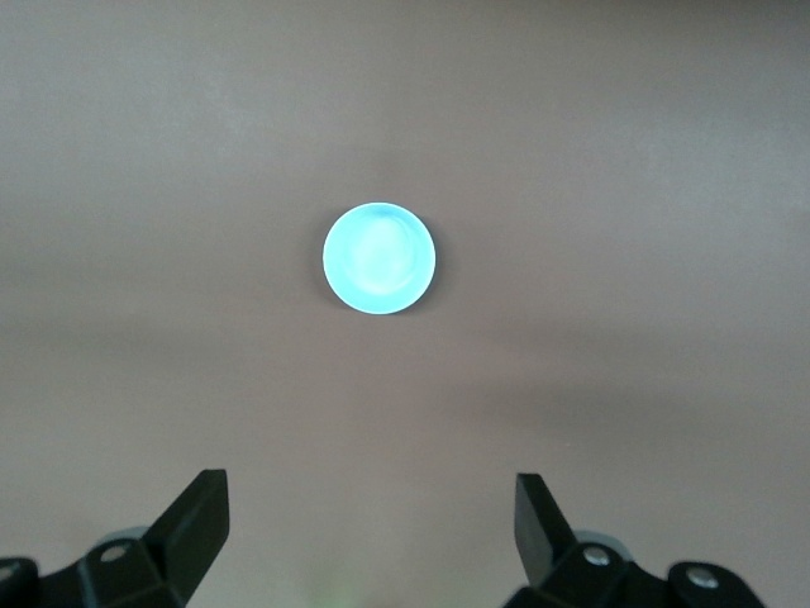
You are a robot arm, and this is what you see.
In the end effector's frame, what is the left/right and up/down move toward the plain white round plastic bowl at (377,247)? 0.020 metres to the left, 0.080 metres up
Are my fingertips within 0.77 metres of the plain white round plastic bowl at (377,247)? Yes
